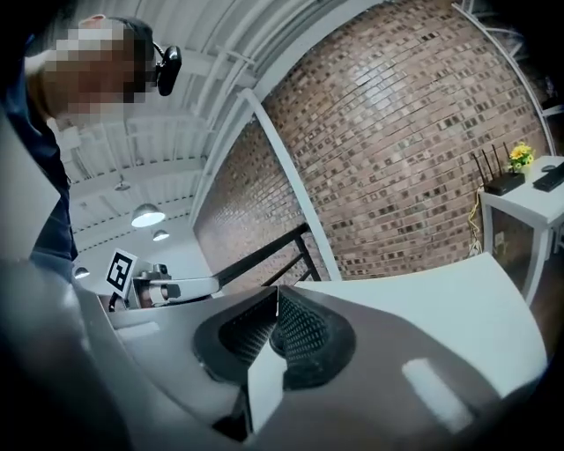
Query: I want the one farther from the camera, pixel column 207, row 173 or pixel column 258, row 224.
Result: pixel column 207, row 173
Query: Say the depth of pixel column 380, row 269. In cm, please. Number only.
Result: 91.7
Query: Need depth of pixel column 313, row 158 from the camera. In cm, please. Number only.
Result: 103.9
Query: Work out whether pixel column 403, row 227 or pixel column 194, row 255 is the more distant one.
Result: pixel column 194, row 255
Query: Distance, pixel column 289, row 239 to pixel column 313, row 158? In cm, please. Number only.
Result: 71.1
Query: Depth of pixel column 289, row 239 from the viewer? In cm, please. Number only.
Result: 108.0
